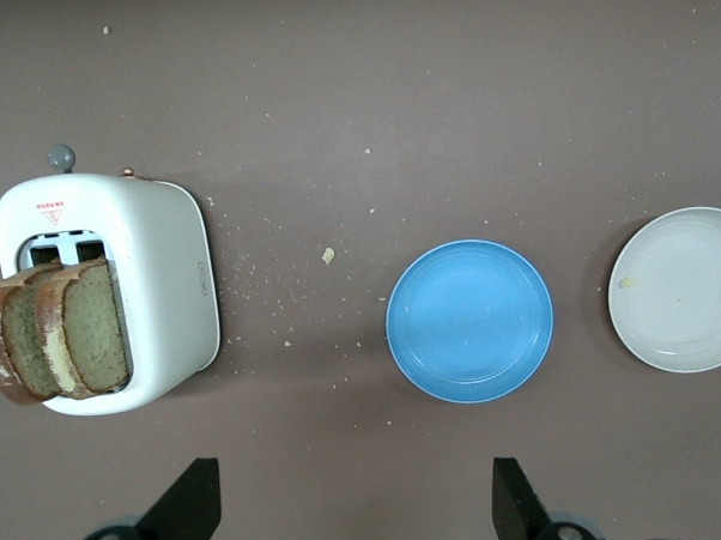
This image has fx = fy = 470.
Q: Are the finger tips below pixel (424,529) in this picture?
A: No.
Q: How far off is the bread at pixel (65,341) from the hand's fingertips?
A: Around 11.6in, I'd say.
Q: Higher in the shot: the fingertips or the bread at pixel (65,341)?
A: In the shot, the bread at pixel (65,341) appears higher than the fingertips.
